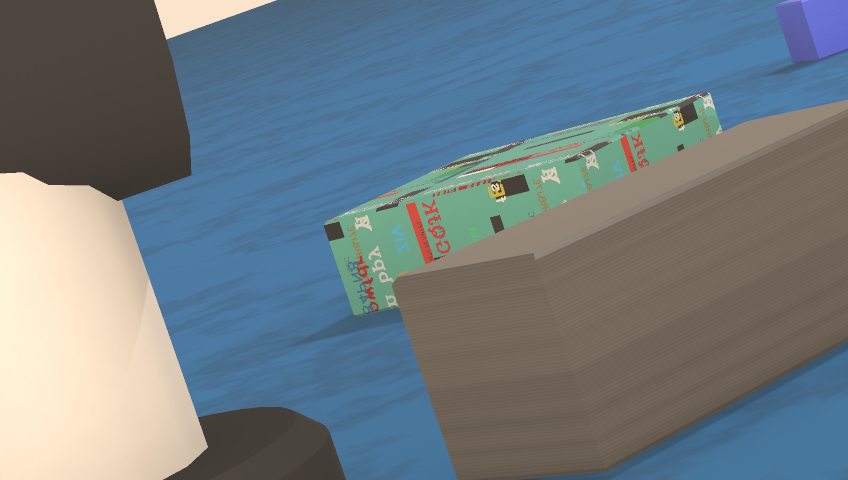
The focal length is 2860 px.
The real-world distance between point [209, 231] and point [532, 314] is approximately seventy-five centimetres.
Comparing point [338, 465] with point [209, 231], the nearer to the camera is point [338, 465].
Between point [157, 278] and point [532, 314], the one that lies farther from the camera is point [157, 278].
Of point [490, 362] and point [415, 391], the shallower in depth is point [490, 362].
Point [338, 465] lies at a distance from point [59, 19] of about eight centimetres.
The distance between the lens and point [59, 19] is forty-one centimetres.
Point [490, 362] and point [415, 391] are fourteen centimetres apart.
